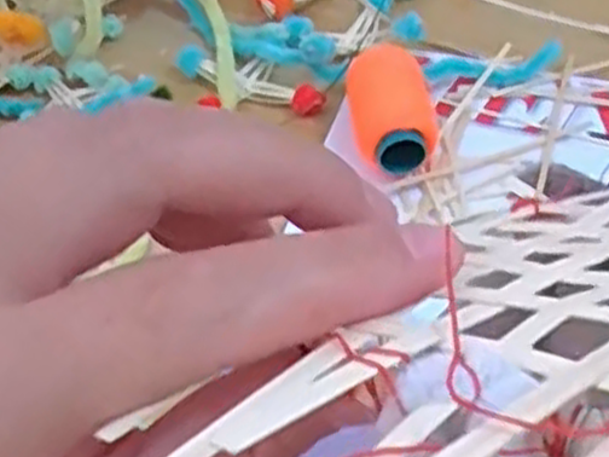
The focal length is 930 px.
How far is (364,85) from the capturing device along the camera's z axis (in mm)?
355

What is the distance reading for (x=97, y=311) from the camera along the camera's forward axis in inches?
5.26

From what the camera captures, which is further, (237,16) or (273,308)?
(237,16)

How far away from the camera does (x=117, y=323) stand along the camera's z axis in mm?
132

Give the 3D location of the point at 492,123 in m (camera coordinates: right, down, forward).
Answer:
(0.076, -0.042, 0.372)

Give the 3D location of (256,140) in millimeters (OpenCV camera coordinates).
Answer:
(-7, -14, 145)

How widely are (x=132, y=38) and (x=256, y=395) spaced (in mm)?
323

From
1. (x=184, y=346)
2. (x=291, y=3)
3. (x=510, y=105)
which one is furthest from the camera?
(x=291, y=3)

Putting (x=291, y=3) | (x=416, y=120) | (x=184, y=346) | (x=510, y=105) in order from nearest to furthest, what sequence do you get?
1. (x=184, y=346)
2. (x=416, y=120)
3. (x=510, y=105)
4. (x=291, y=3)

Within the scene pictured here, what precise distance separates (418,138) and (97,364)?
8.85 inches

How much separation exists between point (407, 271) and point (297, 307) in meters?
0.019

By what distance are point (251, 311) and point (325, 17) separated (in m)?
0.311

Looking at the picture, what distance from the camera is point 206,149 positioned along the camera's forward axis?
0.142 meters

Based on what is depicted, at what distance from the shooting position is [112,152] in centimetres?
13.9

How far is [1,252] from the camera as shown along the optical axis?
5.54 inches

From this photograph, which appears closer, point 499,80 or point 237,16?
point 499,80

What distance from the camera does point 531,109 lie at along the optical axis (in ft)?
1.235

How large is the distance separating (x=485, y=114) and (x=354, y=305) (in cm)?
25.0

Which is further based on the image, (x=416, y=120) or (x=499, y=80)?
(x=499, y=80)

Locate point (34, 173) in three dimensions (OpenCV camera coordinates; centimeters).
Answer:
(-4.1, -0.8, 14.2)

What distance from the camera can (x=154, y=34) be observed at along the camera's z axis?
17.21 inches

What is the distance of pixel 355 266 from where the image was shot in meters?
0.142

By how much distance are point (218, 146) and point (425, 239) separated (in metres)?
0.037
